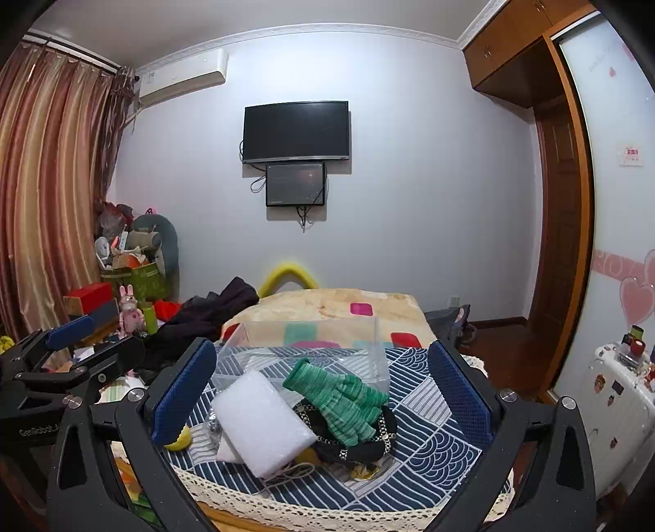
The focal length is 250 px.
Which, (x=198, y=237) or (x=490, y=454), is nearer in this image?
(x=490, y=454)

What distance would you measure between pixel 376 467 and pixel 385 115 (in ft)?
6.232

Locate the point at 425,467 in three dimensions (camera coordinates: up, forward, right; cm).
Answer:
(-23.1, 21.5, 12.4)

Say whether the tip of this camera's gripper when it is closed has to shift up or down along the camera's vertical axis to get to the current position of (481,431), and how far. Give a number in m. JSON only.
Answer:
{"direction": "down", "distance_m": 0.017}

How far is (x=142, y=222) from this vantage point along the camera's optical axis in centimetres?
163.1

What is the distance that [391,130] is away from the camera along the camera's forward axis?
1.538 meters

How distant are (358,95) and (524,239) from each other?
5.905ft

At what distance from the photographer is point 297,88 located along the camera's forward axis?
4.871ft

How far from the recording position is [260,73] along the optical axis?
1456 mm

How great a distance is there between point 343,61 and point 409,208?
1247 mm

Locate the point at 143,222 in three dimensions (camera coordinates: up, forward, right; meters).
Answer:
(0.398, 1.633, -1.414)

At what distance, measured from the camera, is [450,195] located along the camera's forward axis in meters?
1.625

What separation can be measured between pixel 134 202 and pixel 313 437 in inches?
91.59

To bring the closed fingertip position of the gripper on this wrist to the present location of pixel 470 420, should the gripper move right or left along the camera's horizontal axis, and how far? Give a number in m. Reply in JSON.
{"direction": "right", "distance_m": 0.052}

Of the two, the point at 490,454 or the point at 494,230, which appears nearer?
the point at 490,454

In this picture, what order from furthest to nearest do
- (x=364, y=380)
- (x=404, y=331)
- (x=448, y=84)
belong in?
(x=448, y=84) > (x=404, y=331) > (x=364, y=380)

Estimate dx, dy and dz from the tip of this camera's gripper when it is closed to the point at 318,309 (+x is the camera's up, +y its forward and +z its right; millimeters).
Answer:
(-98, 788, -9)

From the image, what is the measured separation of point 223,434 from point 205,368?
22.7 centimetres

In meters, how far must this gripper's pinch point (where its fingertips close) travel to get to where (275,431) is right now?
0.165

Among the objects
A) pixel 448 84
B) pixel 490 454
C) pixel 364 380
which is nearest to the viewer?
pixel 490 454

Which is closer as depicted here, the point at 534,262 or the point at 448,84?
the point at 448,84

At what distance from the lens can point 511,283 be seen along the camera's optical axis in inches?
69.38

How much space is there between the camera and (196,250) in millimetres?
1790

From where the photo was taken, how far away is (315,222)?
5.631 ft

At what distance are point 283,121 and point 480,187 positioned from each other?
1534 millimetres

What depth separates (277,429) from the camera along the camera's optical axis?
0.224 meters

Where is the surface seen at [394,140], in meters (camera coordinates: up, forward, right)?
(0.927, 1.554, 0.515)
